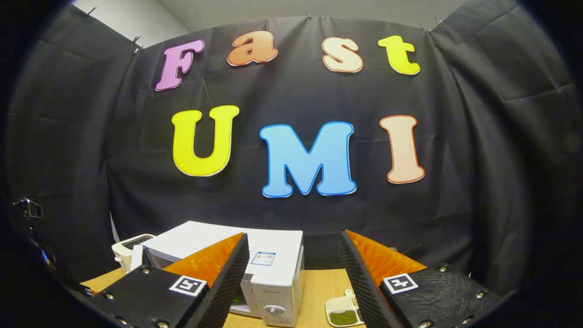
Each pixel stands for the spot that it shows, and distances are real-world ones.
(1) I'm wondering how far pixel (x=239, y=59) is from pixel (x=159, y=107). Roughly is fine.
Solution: 45 cm
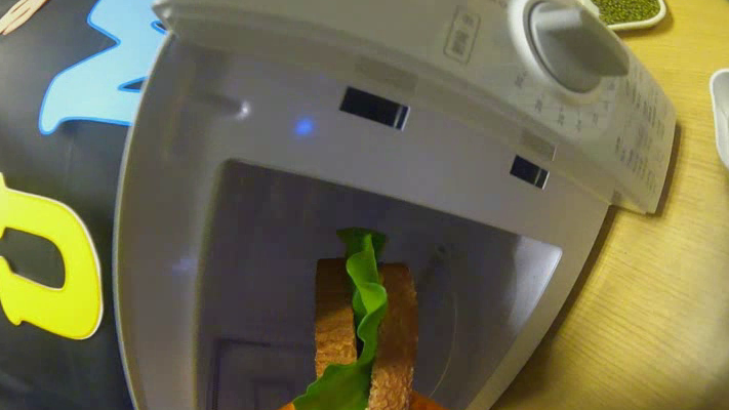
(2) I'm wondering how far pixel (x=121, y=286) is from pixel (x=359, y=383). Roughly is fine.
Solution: 9 cm
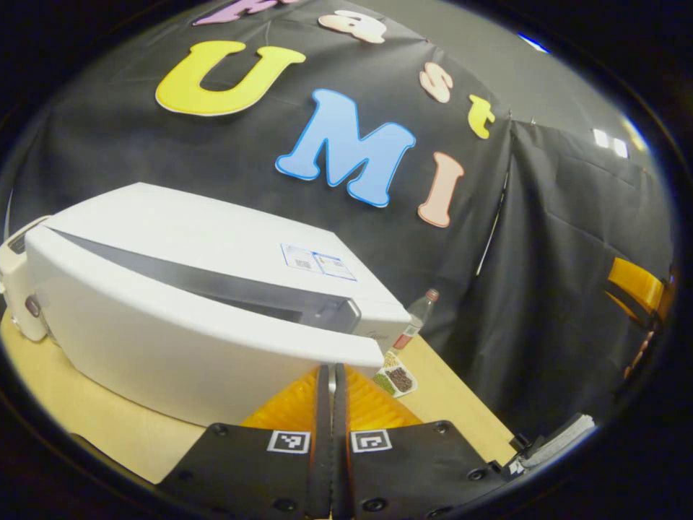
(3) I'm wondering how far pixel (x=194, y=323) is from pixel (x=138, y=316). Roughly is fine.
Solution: 4 cm
